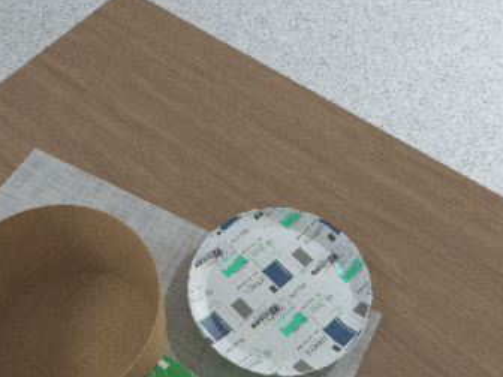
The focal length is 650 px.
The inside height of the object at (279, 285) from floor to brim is 0.013 m.
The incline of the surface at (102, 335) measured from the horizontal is 0 degrees.
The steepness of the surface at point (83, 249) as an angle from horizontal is 86 degrees.
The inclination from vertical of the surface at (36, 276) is 6 degrees.
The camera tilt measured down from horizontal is 56 degrees.
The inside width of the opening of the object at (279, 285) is 0.208 m.
